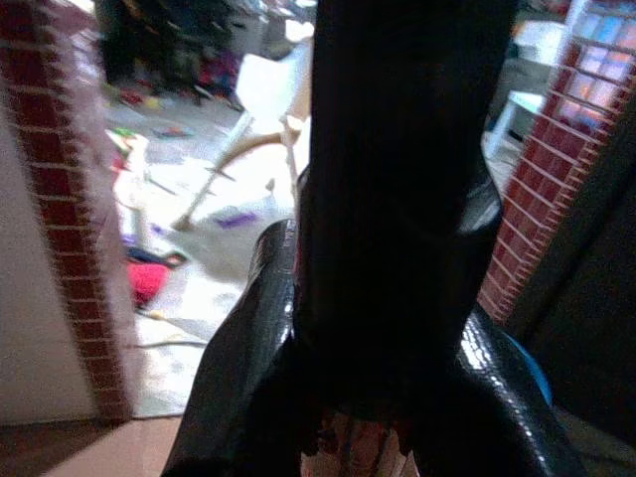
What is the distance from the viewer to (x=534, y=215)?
86.5 cm

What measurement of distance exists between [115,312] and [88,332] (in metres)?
0.054

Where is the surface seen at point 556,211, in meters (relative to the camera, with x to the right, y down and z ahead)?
(0.472, -0.051, 0.827)

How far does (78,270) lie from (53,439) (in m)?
0.450

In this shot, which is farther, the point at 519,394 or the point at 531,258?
the point at 531,258

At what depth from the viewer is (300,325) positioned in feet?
0.196

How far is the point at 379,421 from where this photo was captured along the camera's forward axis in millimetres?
64

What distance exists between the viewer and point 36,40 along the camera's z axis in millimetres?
455

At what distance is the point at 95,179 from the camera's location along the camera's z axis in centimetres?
62.4

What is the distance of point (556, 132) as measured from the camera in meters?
0.812

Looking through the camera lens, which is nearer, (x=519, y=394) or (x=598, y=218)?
(x=519, y=394)

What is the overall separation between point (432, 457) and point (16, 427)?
1091mm

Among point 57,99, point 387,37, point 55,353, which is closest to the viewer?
point 387,37

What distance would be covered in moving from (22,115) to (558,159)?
0.886 meters

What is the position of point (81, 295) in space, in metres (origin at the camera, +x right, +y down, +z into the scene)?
(-0.403, 0.099, 0.679)

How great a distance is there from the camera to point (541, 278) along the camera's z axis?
0.935 m

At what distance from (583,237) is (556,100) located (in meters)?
0.289

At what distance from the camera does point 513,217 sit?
92.4 cm

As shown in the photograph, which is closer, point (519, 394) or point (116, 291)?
point (519, 394)

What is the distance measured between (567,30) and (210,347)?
97.9 cm

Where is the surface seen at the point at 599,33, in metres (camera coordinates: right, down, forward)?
(0.492, -0.361, 0.729)

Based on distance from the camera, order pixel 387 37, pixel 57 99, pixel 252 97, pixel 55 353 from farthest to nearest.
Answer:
pixel 252 97 → pixel 55 353 → pixel 57 99 → pixel 387 37

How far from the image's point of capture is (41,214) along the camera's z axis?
0.576 m
